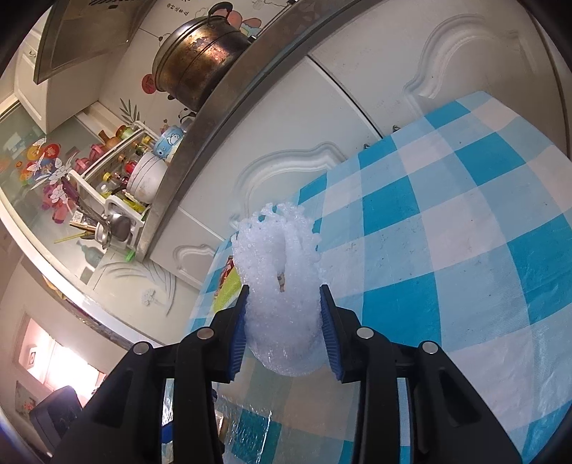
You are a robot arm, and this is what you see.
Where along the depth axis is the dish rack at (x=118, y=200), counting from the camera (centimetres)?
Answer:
Its depth is about 49.3 centimetres.
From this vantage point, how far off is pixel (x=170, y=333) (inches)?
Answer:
28.9 inches or so.
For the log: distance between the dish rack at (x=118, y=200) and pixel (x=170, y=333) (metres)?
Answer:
0.549 metres
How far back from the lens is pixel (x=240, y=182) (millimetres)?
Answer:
I'd estimate 385 millimetres.
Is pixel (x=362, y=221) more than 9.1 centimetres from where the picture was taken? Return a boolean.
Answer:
True
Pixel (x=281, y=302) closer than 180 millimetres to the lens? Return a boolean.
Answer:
True
